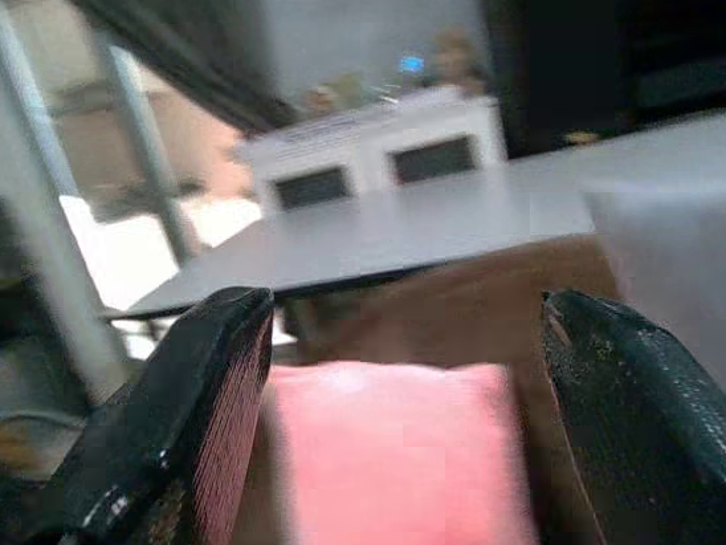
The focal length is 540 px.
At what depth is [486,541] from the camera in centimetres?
49.4

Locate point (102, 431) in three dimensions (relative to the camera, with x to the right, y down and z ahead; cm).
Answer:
(-3.0, 1.8, 6.2)

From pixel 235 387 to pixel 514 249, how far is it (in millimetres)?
737

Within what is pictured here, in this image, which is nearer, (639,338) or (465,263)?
(639,338)

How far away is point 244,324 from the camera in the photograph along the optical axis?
8.2 cm

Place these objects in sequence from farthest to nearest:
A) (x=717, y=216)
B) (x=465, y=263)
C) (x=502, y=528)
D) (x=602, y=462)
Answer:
(x=465, y=263) > (x=502, y=528) > (x=717, y=216) > (x=602, y=462)

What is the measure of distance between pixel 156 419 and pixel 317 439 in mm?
493

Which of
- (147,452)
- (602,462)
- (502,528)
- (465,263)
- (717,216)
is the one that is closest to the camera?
(147,452)

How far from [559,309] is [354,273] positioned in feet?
2.570

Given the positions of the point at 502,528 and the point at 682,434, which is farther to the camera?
the point at 502,528

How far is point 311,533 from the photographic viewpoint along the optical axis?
0.500 m

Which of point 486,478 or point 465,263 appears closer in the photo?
point 486,478

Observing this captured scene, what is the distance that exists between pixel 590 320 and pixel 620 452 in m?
0.019

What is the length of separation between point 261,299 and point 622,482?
2.40 inches

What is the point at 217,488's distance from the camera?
7.1cm

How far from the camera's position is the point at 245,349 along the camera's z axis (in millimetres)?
82

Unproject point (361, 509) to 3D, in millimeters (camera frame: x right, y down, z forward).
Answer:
(-2, 214, 493)

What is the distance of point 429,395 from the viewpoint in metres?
0.561

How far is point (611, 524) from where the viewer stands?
7.7 cm

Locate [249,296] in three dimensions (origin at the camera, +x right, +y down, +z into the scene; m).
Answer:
(-0.019, 0.004, 0.091)

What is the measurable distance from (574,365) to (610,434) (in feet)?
0.046

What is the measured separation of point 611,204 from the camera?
1.135 ft

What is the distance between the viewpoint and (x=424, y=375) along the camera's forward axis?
0.580 m
